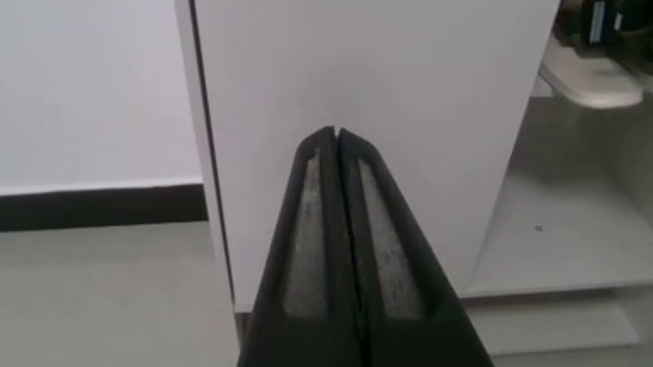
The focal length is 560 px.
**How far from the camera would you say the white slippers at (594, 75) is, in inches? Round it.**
Looks like 20 inches.

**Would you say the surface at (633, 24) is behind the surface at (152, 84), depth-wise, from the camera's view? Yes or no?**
No.

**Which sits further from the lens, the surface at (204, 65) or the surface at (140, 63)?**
The surface at (140, 63), by depth.

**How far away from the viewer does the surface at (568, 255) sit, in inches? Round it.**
Close to 26 inches.

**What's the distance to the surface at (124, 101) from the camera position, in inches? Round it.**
28 inches.

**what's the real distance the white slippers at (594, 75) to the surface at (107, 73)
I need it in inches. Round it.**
Roughly 22 inches in a straight line.

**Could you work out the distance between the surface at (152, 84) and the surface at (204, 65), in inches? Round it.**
It's about 14 inches.

